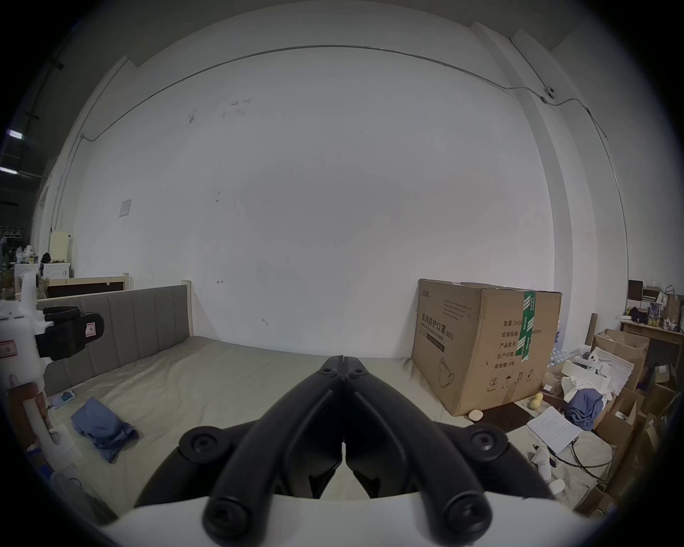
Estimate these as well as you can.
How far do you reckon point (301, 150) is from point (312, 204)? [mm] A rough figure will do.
407 millimeters
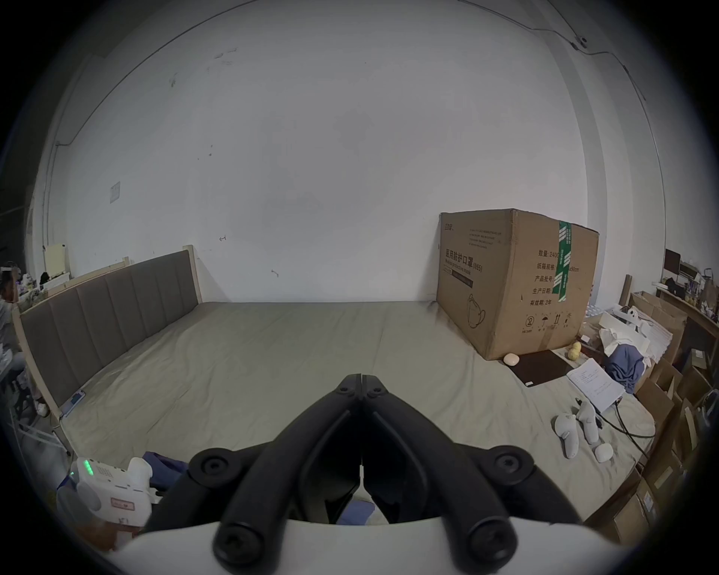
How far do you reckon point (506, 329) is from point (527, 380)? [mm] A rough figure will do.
186 millimeters
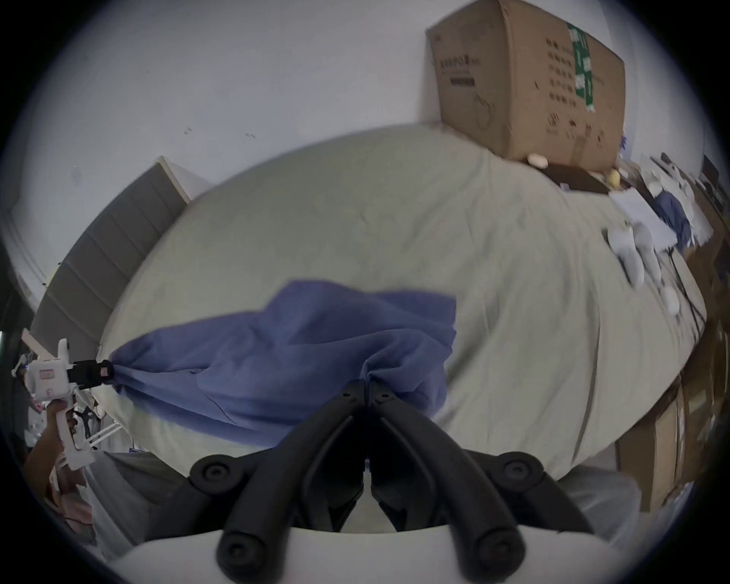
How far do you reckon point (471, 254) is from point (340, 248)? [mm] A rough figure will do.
183 millimeters
